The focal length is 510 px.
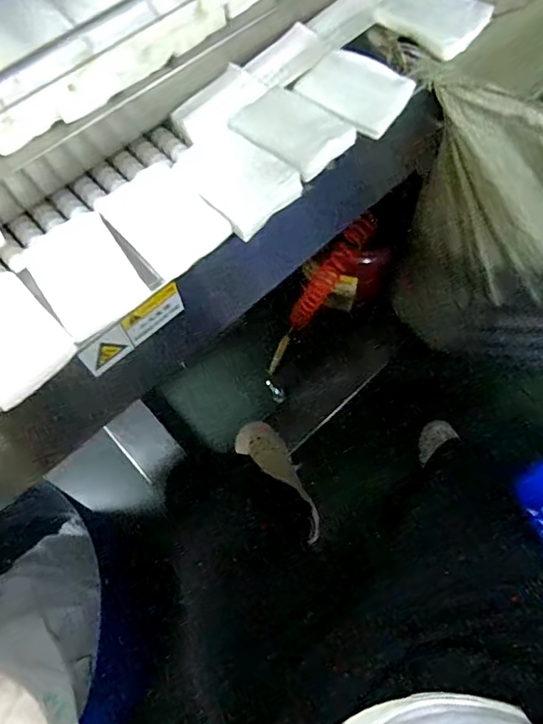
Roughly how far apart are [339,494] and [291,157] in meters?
0.899

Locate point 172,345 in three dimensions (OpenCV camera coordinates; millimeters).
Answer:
(-235, -40, 1203)

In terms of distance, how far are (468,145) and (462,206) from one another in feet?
0.353

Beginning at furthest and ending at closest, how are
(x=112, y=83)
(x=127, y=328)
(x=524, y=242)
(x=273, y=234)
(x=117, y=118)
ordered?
1. (x=273, y=234)
2. (x=524, y=242)
3. (x=117, y=118)
4. (x=112, y=83)
5. (x=127, y=328)

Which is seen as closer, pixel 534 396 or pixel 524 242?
pixel 524 242

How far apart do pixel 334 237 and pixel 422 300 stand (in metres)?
0.240

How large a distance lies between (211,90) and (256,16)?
10.4 centimetres

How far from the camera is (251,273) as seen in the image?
1.229 m

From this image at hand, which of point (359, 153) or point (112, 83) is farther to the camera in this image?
point (359, 153)

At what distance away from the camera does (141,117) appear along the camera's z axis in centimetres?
59.7

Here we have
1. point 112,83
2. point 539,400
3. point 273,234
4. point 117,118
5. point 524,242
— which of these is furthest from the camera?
point 273,234

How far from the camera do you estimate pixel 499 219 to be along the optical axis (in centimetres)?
66.5

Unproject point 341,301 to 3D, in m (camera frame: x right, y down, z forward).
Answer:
(0.168, -0.145, 1.243)

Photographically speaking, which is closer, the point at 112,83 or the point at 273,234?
the point at 112,83

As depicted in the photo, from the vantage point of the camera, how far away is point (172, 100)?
1.947 ft

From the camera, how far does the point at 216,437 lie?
1227 millimetres

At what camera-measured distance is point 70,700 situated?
0.656 m

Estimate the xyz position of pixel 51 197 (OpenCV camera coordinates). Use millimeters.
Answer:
(-241, -180, 557)

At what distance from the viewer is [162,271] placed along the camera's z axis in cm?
43.4

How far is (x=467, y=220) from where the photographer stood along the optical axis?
0.694 m

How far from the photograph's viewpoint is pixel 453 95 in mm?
542

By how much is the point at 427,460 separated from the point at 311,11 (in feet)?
2.942

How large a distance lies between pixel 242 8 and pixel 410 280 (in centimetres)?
67.0
